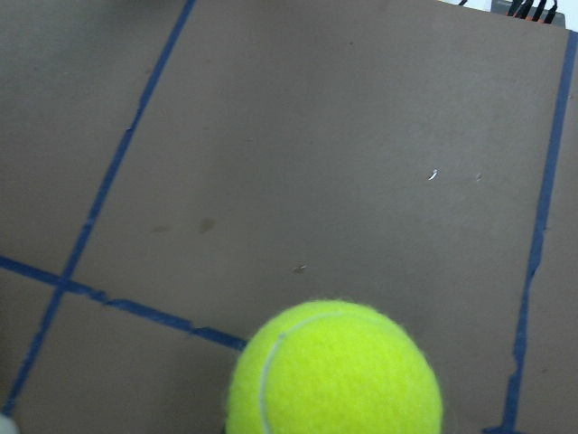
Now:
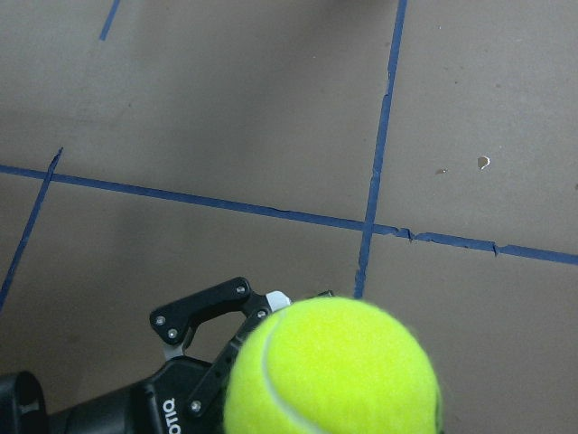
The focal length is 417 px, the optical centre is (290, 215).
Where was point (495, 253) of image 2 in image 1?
[187, 333]
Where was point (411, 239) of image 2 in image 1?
[104, 304]
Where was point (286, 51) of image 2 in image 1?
[39, 61]
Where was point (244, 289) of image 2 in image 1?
out of view
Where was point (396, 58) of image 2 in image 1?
[153, 89]
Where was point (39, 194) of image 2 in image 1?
out of view
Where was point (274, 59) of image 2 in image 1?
[23, 69]
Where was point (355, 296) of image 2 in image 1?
[25, 363]
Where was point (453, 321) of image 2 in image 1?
[120, 408]
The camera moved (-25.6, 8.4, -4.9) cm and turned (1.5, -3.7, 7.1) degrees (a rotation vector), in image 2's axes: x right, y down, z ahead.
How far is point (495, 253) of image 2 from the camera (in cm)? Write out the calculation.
In image 1: (187, 333)
Lens distortion: small
Without the rotation = (187, 333) rotated by (-1.5, 3.7, -7.1) degrees = (230, 353)
Parallax in x = 230 − 495 = -265 px
Pixels from centre = 230 − 290 = -60 px
Depth = (focal length × move right − pixels from centre × move ahead) / parallax = (417 × (-25.6) − (-60) × (-4.9)) / (-265) = (-10675.2 − 294) / (-265) = -10969.2 / (-265) = 41.4 cm
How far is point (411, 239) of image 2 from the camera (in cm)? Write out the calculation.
In image 1: (104, 304)
Lens distortion: small
Without the rotation = (104, 304) rotated by (-1.5, 3.7, -7.1) degrees = (147, 333)
Parallax in x = 147 − 411 = -264 px
Pixels from centre = 147 − 290 = -143 px
Depth = (focal length × move right − pixels from centre × move ahead) / parallax = (417 × (-25.6) − (-143) × (-4.9)) / (-264) = (-10675.2 − 700.7) / (-264) = -11375.9 / (-264) = 43.1 cm
